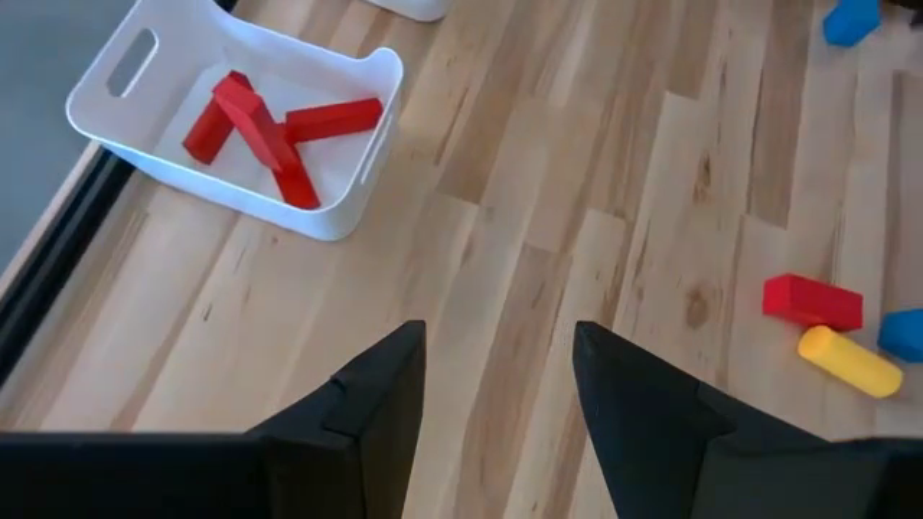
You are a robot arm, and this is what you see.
**Would telling the robot to swing its gripper leftward in the camera frame send it away from it or toward it, with respect to the blue block at (902, 323)?
[A] toward it [B] away from it**
[B]

**Suppose two grippers wait at opposite side edges of the image. Which one, right or left, has the longer reach to the red bar block at (812, 303)?
[A] left [B] right**
[A]

